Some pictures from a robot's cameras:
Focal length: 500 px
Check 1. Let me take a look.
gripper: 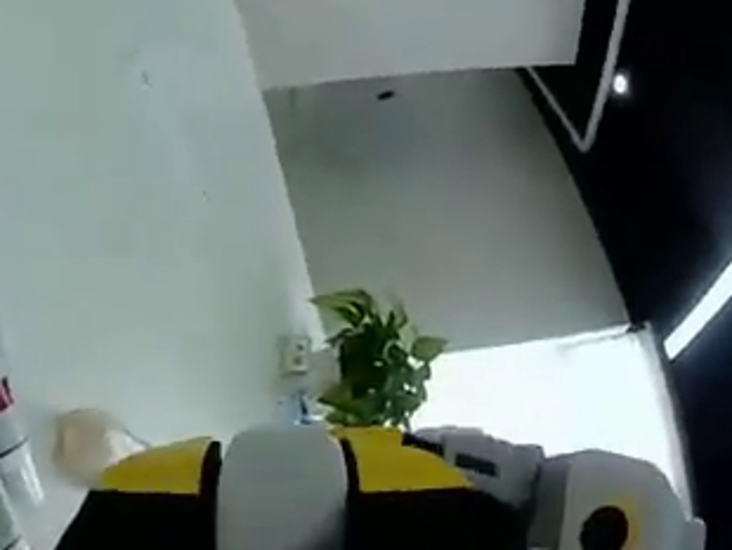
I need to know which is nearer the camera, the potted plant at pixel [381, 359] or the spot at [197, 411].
the spot at [197, 411]
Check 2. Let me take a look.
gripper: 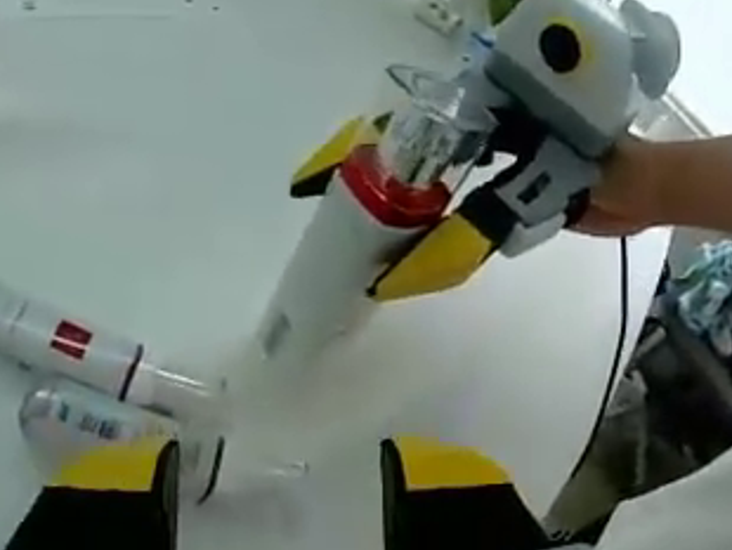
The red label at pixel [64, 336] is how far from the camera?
0.18 m
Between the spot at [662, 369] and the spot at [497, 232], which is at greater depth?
the spot at [662, 369]
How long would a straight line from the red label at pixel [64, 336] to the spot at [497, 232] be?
0.18 m
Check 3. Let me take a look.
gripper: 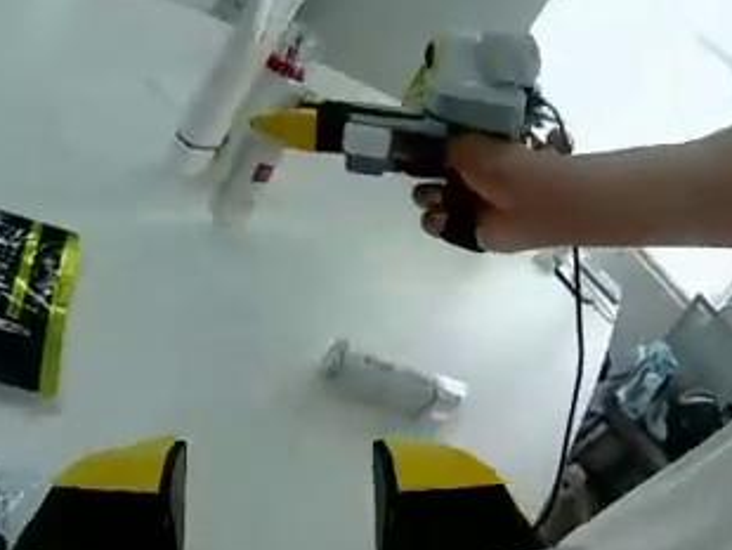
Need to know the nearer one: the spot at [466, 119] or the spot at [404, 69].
the spot at [466, 119]
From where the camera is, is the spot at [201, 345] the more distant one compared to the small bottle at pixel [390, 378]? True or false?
false
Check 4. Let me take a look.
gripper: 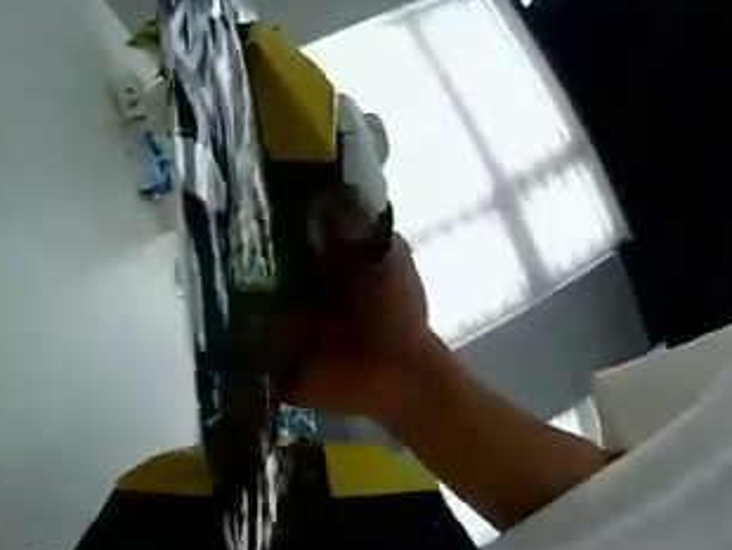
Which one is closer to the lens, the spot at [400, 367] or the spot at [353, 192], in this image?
the spot at [353, 192]
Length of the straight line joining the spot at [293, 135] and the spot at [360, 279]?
0.11 m
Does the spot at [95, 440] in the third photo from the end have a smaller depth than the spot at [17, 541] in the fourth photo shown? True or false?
true
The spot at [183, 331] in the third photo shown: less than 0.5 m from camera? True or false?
true
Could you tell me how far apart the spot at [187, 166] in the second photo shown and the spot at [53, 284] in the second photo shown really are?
0.14 m
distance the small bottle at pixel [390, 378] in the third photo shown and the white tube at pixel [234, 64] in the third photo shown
0.27 m
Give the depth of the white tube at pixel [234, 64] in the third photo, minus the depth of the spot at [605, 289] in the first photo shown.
-2.48 m
